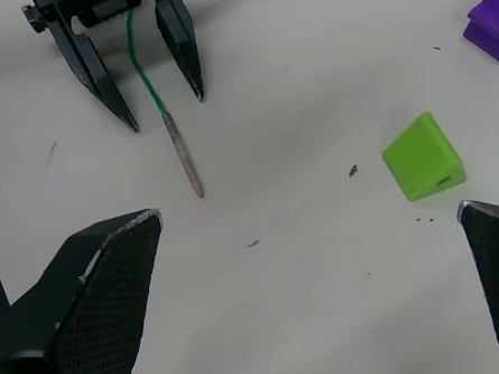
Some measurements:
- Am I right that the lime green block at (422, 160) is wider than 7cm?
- no
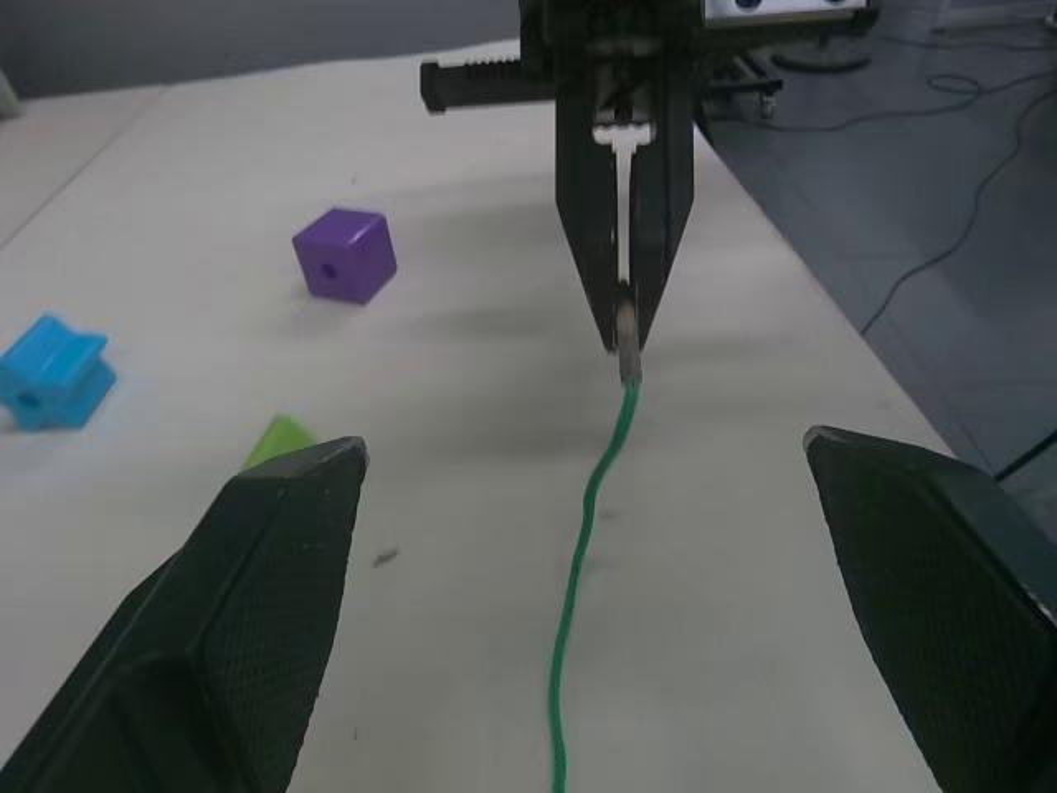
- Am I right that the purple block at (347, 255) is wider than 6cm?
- no
